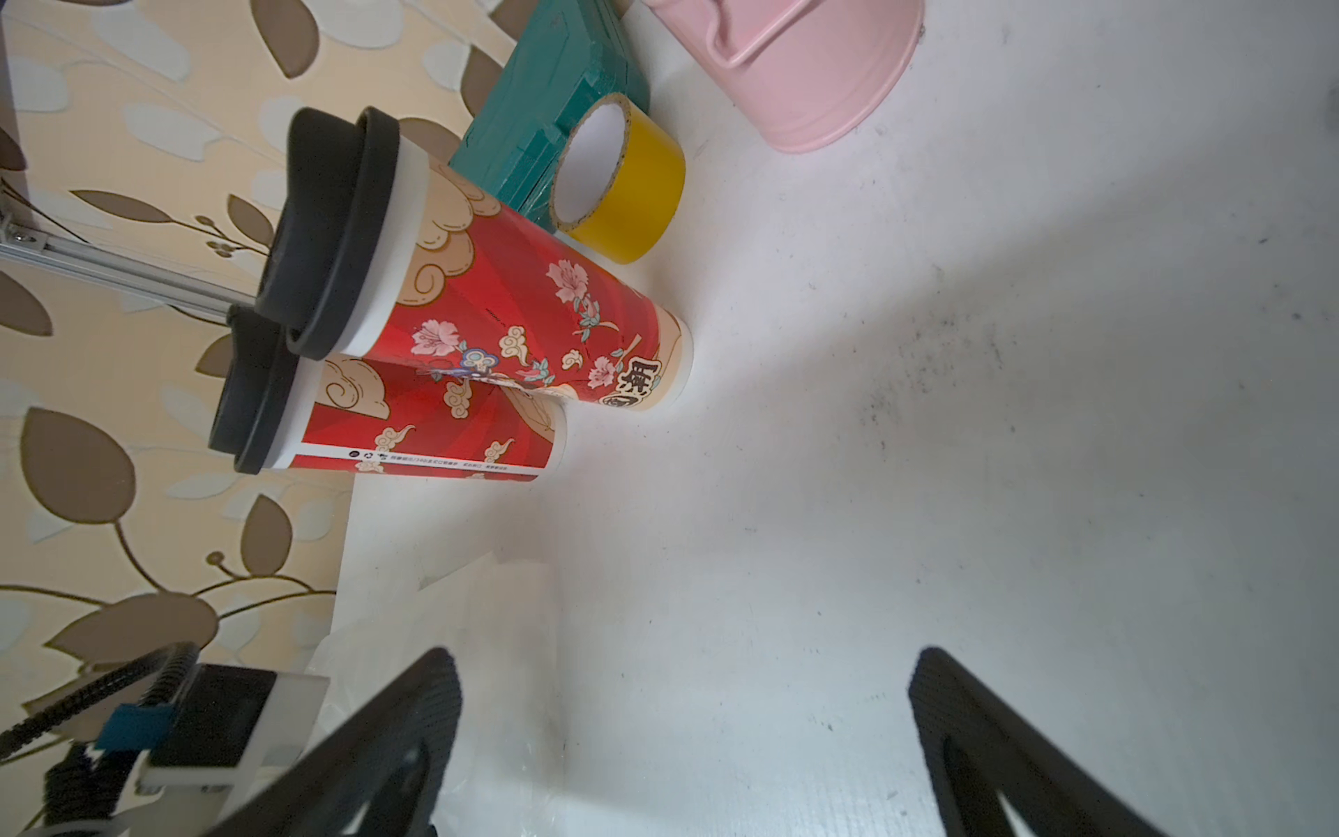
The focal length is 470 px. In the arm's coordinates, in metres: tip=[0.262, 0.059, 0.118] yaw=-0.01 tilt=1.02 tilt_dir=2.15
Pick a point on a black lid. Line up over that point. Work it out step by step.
Black lid: pixel (341, 155)
Spot straight below the gripper: (887, 636)
Gap right in the picture ≈ -0.088 m
Gap up in the picture ≈ 0.136 m
Picture right, in the arm's axes = (cos(yaw), sin(yaw)) = (cos(-0.01), sin(-0.01)) = (1.000, -0.010)
Picture up, in the arm's axes = (-sin(yaw), cos(yaw)) = (0.010, 1.000)
Move = gap right × picture right + gap up × picture up = -0.088 × (1.000, -0.010) + 0.136 × (0.010, 1.000) = (-0.087, 0.137) m
Target = tip + move = (0.262, 0.059) + (-0.087, 0.137) = (0.175, 0.196) m
Distance to move = √((-0.087)² + 0.137²) = 0.162 m
Lined up before the move (within 0.02 m)? 0.162 ≥ 0.02, so no
